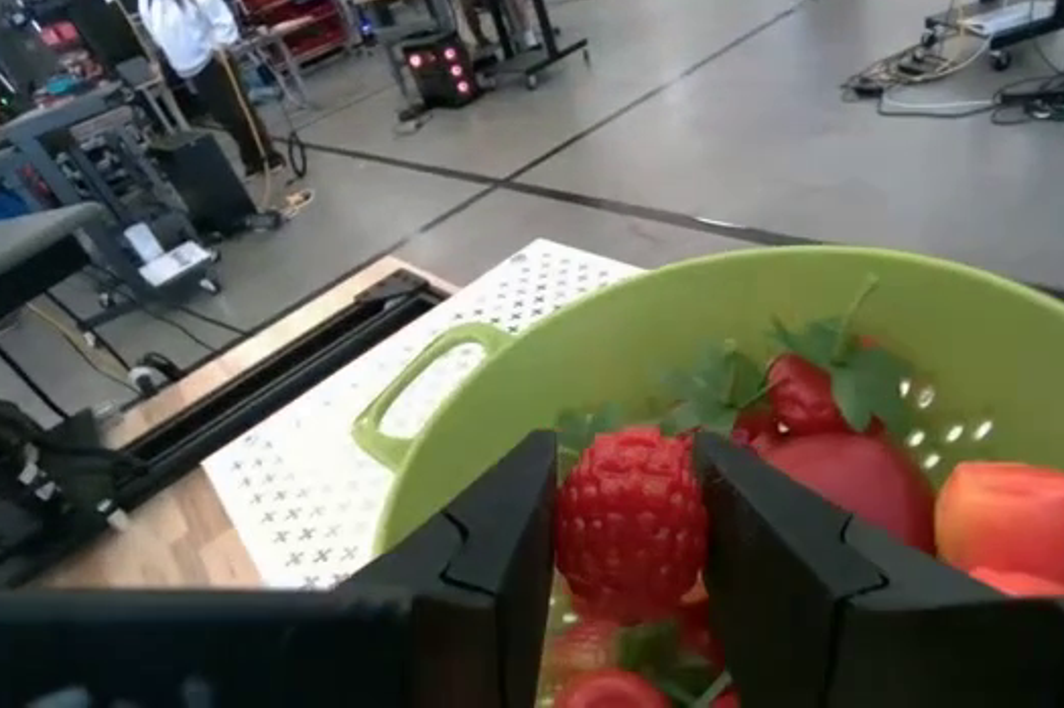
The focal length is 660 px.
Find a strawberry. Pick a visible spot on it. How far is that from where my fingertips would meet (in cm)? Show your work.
Where the fingertips would meet: pixel (626, 457), depth ≈ 10.9 cm
Strawberry: pixel (628, 514), depth ≈ 9.1 cm
Forward = object depth - fingertip depth = 9.1 - 10.9 = -1.8 cm
Right of the fingertips ≈ -0.1 cm
Down from the fingertips ≈ 0.5 cm
Straight-line distance = sqrt(forward^2 + right^2 + down^2) = sqrt((-1.8)^2 + (-0.1)^2 + 0.5^2) = 1.9 cm
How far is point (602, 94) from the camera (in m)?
3.958
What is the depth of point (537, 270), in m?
0.365
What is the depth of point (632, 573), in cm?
9.1
